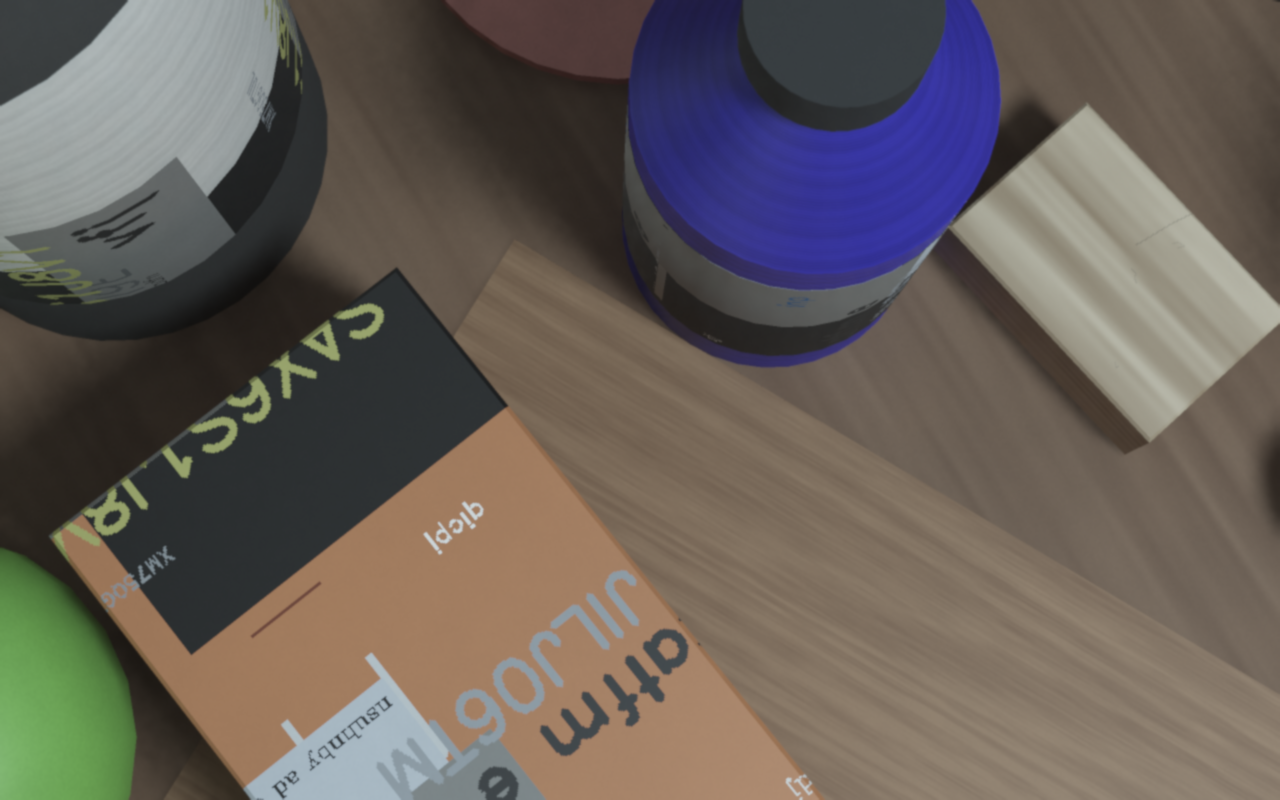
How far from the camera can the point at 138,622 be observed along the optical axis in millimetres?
363

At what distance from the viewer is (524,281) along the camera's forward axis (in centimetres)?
43.9

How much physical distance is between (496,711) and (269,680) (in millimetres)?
40

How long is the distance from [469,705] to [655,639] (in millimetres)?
34

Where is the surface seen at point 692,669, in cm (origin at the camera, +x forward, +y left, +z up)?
(36.4, -0.9, -4.7)

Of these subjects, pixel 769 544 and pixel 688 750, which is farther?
pixel 769 544

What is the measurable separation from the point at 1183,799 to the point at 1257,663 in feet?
0.105

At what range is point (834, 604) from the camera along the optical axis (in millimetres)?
430

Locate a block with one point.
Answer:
[1108,280]

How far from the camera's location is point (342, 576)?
0.365m

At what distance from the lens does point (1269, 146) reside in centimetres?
44.7

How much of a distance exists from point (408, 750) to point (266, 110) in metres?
0.117

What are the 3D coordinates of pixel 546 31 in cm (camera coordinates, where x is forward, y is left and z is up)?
(44.3, 2.0, 7.8)

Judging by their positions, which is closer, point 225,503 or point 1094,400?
point 225,503

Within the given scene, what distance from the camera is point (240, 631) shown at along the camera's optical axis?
36.3cm

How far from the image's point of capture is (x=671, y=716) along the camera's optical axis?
0.363m

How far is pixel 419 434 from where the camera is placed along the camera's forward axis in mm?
369
